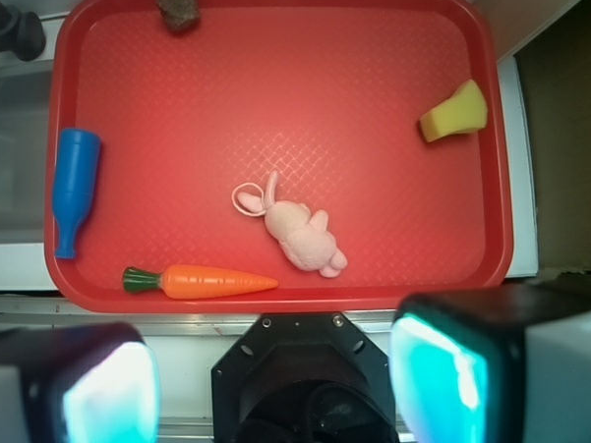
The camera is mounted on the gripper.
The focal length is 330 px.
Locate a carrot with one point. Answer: (208,282)
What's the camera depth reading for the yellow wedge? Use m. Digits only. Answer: 0.284
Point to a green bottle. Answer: Can't see any green bottle.
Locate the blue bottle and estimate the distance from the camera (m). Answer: (73,184), 0.248 meters
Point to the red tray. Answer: (273,303)
